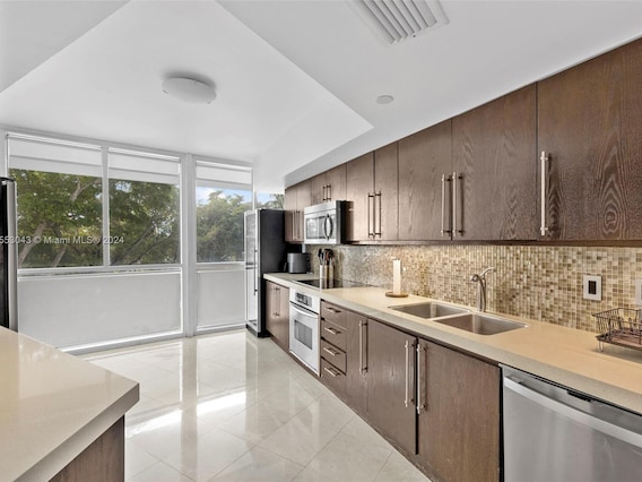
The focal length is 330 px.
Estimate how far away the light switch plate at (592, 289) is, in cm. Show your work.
Opposite edges: (592, 274), (592, 300)
Physical size ≈ 13.2 cm
Size in pixels = 300 - 274 = 26 px
Depth = focal length * physical size / size in pixels = 330 * 13.2 / 26 = 167.5 cm
